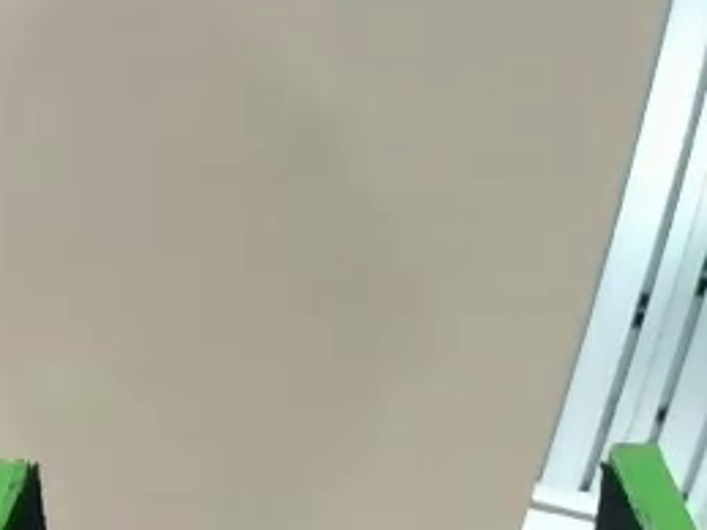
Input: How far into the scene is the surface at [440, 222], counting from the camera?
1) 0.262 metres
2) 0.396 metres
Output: 2
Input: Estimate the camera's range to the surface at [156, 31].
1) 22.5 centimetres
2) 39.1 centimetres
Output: 2
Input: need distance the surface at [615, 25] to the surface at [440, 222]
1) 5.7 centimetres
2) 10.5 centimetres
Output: 2
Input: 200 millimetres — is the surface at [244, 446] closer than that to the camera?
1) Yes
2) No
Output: 2
